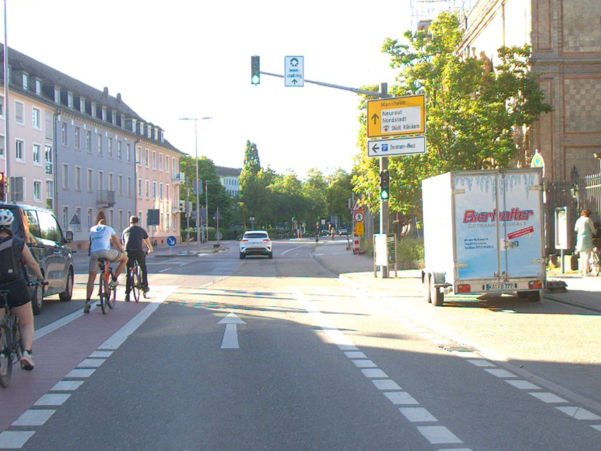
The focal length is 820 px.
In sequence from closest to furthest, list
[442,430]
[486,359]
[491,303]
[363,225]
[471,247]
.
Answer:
[442,430] → [486,359] → [471,247] → [491,303] → [363,225]

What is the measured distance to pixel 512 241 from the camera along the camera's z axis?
615 inches

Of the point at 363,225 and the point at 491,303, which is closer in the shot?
the point at 491,303

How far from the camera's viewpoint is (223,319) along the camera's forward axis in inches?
585

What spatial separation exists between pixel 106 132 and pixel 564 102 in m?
59.4

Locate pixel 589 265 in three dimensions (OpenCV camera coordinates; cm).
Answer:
(770, 103, 2185)

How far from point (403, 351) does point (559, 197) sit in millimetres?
17247

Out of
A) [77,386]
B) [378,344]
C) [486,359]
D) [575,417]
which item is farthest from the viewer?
[378,344]

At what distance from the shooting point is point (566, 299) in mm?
16695

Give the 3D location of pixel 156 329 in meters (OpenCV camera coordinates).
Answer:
(-2.34, 1.60, 13.30)

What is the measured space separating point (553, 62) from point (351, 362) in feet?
64.3

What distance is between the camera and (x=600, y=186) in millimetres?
22499

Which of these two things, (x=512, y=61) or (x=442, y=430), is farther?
(x=512, y=61)

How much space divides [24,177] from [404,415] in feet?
190

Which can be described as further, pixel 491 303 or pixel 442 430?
pixel 491 303

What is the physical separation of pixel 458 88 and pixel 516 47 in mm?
3634

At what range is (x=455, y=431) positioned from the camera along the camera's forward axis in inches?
258

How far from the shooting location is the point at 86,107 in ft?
248

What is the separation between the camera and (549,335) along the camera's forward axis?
12.1 metres

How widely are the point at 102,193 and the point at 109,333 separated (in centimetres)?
6780

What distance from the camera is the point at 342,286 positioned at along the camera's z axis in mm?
24253

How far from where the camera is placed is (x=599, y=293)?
17214 millimetres

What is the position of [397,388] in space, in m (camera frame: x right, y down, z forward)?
(0.99, 1.58, 8.38)
